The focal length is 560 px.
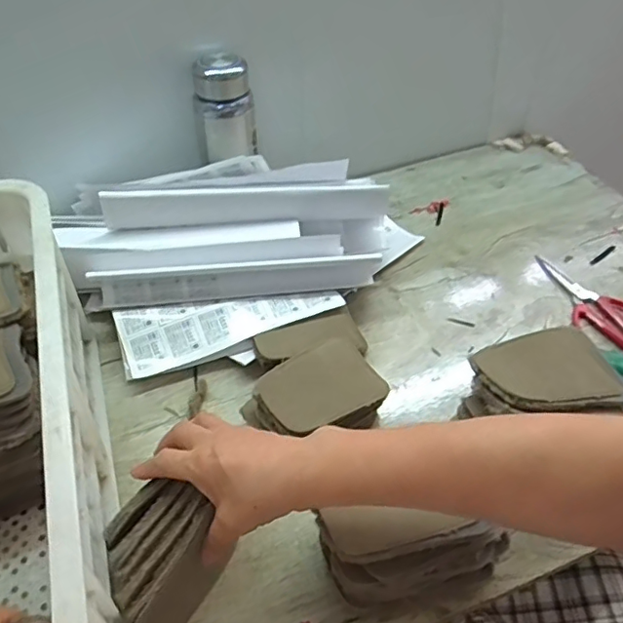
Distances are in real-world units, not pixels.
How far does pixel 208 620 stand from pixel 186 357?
0.884 feet

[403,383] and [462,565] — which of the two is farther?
[403,383]

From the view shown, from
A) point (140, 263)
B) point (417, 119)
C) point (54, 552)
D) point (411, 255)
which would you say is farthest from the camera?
point (417, 119)

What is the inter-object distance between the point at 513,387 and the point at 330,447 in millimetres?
199

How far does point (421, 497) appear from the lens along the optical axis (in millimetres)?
356

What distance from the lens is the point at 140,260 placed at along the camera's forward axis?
0.66 m

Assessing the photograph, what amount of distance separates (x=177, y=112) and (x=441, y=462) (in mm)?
676

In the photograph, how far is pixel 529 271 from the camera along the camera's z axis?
0.76 metres

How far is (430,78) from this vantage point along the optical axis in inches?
34.72

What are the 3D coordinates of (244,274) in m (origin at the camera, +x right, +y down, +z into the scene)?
(-0.085, -0.046, 0.696)

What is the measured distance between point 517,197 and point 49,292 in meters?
0.71

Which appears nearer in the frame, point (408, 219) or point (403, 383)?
point (403, 383)

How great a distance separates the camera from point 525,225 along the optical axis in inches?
32.40

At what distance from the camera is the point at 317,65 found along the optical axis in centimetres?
79.5

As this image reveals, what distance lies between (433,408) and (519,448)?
263 mm

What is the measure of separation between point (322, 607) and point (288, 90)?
66.8 cm

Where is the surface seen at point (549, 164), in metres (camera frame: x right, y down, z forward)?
(0.393, -0.243, 0.942)

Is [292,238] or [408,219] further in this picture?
[408,219]

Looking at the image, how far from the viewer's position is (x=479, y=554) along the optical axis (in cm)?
43.4

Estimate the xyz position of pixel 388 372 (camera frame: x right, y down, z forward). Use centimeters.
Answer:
(8.7, 7.0, 62.9)

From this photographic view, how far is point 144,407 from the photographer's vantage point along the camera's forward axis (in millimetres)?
588

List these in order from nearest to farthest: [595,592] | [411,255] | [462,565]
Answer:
[462,565] < [595,592] < [411,255]

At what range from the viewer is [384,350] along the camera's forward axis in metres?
0.65
